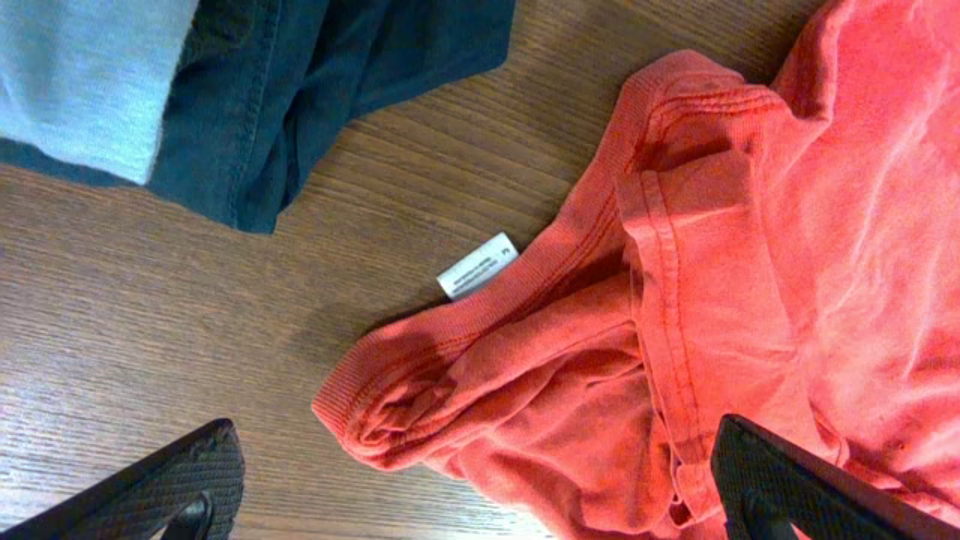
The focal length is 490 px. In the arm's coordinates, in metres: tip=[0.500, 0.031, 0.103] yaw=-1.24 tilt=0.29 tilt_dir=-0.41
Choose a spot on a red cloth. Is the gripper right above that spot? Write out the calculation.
Red cloth: at (735, 282)
Going straight down, the gripper lands at: (428, 290)
Error right in the picture ≈ 0.103 m
Error up in the picture ≈ 0.011 m
Picture right, in the arm's axes = (cos(yaw), sin(yaw)) = (cos(-1.24), sin(-1.24)) = (0.325, -0.946)
Picture up, in the arm's axes = (-sin(yaw), cos(yaw)) = (0.946, 0.325)
Move = error right × picture right + error up × picture up = 0.103 × (0.325, -0.946) + 0.011 × (0.946, 0.325) = (0.044, -0.094) m
New position = tip + move = (0.500, 0.031) + (0.044, -0.094) = (0.544, -0.063) m
Distance to move = √(0.044² + (-0.094)²) = 0.104 m
Lined up (within 0.02 m)? 0.104 ≥ 0.02, so no
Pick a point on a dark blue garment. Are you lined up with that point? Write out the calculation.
Dark blue garment: at (294, 65)
Going straight down, the gripper lands at: (428, 290)
Error right in the picture ≈ -0.041 m
Error up in the picture ≈ 0.078 m
Picture right, in the arm's axes = (cos(yaw), sin(yaw)) = (cos(-1.24), sin(-1.24)) = (0.325, -0.946)
Picture up, in the arm's axes = (-sin(yaw), cos(yaw)) = (0.946, 0.325)
Move = error right × picture right + error up × picture up = -0.041 × (0.325, -0.946) + 0.078 × (0.946, 0.325) = (0.060, 0.064) m
New position = tip + move = (0.500, 0.031) + (0.060, 0.064) = (0.560, 0.095) m
Distance to move = √(0.060² + 0.064²) = 0.088 m
Lined up (within 0.02 m)? 0.088 ≥ 0.02, so no
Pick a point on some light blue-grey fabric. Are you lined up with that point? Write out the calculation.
Light blue-grey fabric: at (87, 50)
Going straight down, the gripper lands at: (428, 290)
Error right in the picture ≈ -0.075 m
Error up in the picture ≈ 0.075 m
Picture right, in the arm's axes = (cos(yaw), sin(yaw)) = (cos(-1.24), sin(-1.24)) = (0.325, -0.946)
Picture up, in the arm's axes = (-sin(yaw), cos(yaw)) = (0.946, 0.325)
Move = error right × picture right + error up × picture up = -0.075 × (0.325, -0.946) + 0.075 × (0.946, 0.325) = (0.047, 0.095) m
New position = tip + move = (0.500, 0.031) + (0.047, 0.095) = (0.547, 0.126) m
Distance to move = √(0.047² + 0.095²) = 0.106 m
Lined up (within 0.02 m)? 0.106 ≥ 0.02, so no
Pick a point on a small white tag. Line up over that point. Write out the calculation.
Small white tag: at (482, 264)
Going straight down, the gripper lands at: (428, 290)
Error right in the picture ≈ 0.021 m
Error up in the picture ≈ 0.010 m
Picture right, in the arm's axes = (cos(yaw), sin(yaw)) = (cos(-1.24), sin(-1.24)) = (0.325, -0.946)
Picture up, in the arm's axes = (-sin(yaw), cos(yaw)) = (0.946, 0.325)
Move = error right × picture right + error up × picture up = 0.021 × (0.325, -0.946) + 0.010 × (0.946, 0.325) = (0.016, -0.017) m
New position = tip + move = (0.500, 0.031) + (0.016, -0.017) = (0.516, 0.014) m
Distance to move = √(0.016² + (-0.017)²) = 0.023 m
Lined up already (within 0.02 m)? 0.023 ≥ 0.02, so no
